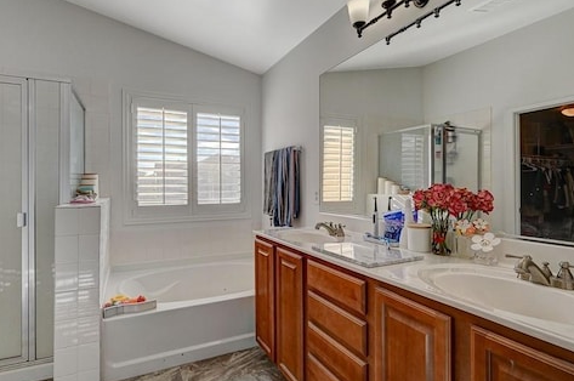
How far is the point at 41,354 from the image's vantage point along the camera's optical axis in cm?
207

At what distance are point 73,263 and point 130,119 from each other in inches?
61.4

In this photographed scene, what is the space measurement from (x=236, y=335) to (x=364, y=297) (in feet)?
4.82

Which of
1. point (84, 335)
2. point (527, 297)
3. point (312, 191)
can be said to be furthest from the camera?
point (312, 191)

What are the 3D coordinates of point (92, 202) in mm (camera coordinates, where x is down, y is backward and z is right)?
(79, -2114, -1348)

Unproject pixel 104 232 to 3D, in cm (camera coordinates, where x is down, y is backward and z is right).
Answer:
(33, -245, -146)

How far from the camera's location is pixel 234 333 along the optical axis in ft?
7.81

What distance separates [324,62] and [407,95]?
33.6 inches

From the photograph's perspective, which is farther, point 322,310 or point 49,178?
point 49,178

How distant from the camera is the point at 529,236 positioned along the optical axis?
4.34 feet

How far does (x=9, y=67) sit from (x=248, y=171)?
2.28 metres

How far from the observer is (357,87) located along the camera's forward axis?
216 cm

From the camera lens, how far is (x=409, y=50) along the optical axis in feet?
5.87

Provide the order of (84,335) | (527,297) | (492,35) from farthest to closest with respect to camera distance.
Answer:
(84,335) → (492,35) → (527,297)

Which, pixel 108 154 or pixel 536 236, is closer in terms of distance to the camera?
pixel 536 236

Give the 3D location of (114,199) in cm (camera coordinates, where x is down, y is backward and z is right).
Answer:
(8, -288, -163)

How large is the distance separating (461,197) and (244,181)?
7.82 feet

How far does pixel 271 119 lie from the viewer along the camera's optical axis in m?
3.31

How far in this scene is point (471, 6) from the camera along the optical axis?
1.47 meters

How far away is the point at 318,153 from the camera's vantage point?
251 centimetres

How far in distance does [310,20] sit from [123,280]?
260 centimetres

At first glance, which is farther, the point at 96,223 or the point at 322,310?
the point at 96,223

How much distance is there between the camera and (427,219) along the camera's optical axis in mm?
1700
